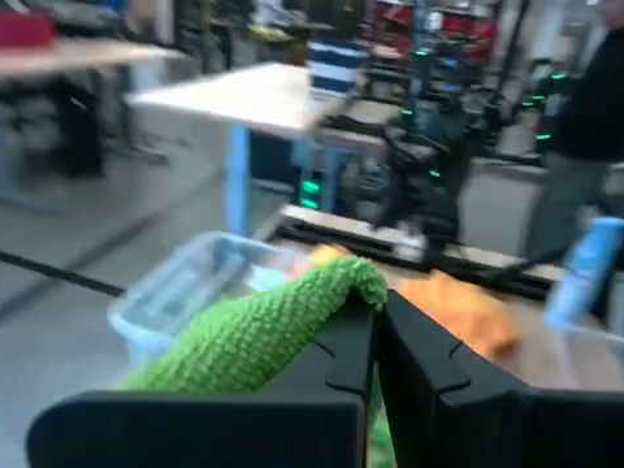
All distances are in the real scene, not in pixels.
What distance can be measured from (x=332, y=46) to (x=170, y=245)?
1.502m

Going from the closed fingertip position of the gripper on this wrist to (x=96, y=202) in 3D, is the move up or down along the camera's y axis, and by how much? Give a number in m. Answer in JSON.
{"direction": "up", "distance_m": 0.243}

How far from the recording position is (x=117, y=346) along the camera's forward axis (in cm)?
184.6

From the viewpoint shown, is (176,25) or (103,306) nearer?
(103,306)

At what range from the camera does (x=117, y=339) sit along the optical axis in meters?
1.886

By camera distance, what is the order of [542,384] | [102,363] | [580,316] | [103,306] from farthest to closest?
1. [103,306]
2. [102,363]
3. [580,316]
4. [542,384]

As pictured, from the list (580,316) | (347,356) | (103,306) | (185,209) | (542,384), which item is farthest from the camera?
(185,209)

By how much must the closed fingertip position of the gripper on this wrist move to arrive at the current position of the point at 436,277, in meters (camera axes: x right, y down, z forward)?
(0.237, 0.069, 0.738)

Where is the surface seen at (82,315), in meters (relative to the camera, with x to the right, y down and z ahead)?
(-1.059, 0.377, 2.002)

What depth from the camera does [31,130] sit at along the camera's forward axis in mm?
3841

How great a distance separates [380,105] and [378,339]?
2671 mm

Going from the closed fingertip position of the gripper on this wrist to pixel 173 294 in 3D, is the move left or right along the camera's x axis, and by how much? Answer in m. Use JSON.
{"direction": "left", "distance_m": 0.212}

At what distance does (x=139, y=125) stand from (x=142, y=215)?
156.8cm

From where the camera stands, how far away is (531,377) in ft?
2.229

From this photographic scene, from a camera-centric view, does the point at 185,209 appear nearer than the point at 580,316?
No

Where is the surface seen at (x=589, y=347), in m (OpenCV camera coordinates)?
(0.415, 0.170, 0.598)

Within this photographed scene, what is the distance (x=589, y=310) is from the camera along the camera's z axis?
837mm

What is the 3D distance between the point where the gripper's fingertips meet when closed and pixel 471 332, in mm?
664

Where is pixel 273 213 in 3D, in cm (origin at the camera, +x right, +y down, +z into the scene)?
(-27.7, -14.7, 312.7)

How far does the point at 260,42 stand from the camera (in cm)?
534.7

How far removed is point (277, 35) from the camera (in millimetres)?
5212

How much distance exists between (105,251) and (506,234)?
2815mm

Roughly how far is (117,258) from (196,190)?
43.40 inches

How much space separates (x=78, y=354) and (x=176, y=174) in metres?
2.118

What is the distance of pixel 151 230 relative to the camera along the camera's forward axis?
2.772 metres

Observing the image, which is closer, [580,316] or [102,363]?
[580,316]

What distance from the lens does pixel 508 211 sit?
3.637m
